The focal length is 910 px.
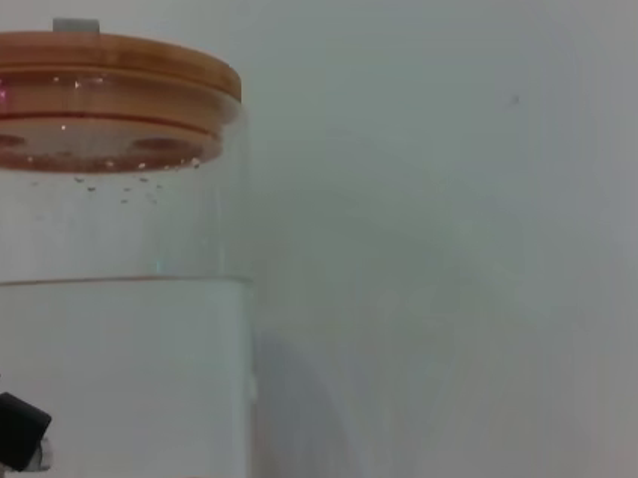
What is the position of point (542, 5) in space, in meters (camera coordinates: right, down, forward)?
(0.112, -0.117, 0.456)

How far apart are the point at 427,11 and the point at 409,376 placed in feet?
0.64

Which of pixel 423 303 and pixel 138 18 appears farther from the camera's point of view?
pixel 138 18

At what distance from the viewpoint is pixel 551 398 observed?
445mm

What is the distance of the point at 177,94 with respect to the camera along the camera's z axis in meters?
0.39

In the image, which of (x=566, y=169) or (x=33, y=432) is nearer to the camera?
(x=33, y=432)

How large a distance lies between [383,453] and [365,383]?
3.8 centimetres

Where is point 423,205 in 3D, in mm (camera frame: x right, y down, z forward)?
(56, -18, 487)

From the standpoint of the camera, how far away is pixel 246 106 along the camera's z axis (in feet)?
1.83

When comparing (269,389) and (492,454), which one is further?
(269,389)

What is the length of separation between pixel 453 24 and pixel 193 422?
248 millimetres

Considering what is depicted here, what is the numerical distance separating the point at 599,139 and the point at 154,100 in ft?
0.69

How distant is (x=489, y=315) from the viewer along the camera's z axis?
0.46m

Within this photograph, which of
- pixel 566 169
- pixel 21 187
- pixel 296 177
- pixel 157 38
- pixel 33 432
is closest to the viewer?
pixel 33 432

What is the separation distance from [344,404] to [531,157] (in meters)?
0.17

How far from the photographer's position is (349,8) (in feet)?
1.70

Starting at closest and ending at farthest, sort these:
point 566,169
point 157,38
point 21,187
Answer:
point 21,187
point 566,169
point 157,38

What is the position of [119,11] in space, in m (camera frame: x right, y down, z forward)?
(-0.133, -0.152, 0.614)

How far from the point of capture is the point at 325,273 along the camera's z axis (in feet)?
1.70

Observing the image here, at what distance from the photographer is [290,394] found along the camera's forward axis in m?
0.53

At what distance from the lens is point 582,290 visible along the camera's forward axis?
0.44 meters

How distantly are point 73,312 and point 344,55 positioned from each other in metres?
0.23

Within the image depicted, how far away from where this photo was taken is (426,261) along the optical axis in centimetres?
48.4
